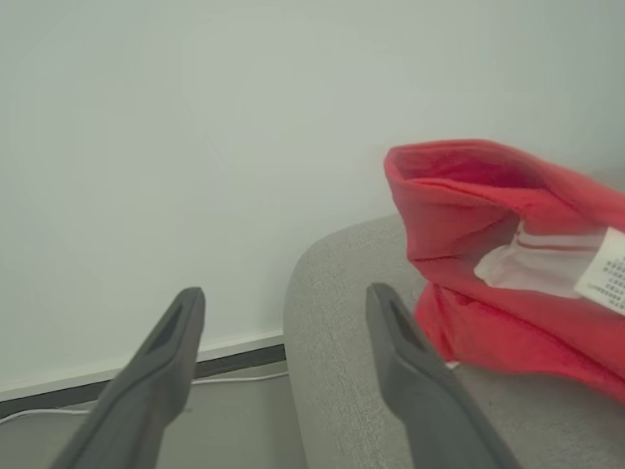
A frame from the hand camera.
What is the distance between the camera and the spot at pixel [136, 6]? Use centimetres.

About 46.0cm.

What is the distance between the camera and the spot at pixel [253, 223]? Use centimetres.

About 63.2cm.

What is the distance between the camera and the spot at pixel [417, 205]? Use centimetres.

About 20.4cm.

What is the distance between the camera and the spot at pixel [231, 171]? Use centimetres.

About 58.1cm.

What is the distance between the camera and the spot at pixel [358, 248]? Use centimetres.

About 43.9cm.

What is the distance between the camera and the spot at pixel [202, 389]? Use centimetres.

About 72.7cm.

